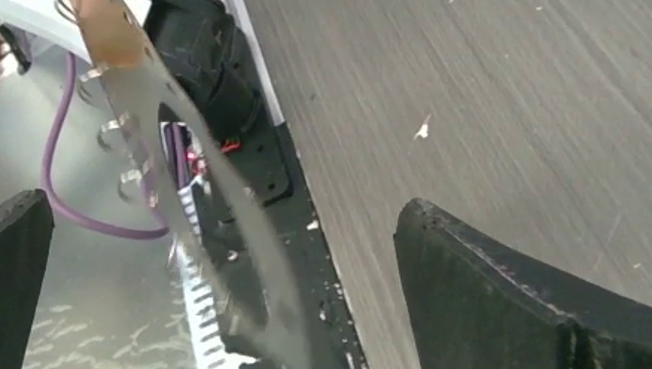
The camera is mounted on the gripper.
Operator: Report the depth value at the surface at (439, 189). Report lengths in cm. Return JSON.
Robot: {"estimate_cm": 47.8}
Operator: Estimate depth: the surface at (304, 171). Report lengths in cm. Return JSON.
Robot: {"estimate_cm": 53.2}
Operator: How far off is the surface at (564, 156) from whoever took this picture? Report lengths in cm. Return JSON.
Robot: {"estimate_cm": 45.2}
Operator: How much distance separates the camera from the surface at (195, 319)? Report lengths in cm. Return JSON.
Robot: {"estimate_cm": 51.3}
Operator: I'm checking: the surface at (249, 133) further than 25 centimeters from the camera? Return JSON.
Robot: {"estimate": true}
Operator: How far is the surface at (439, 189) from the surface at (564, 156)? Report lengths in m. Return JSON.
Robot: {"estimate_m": 0.084}
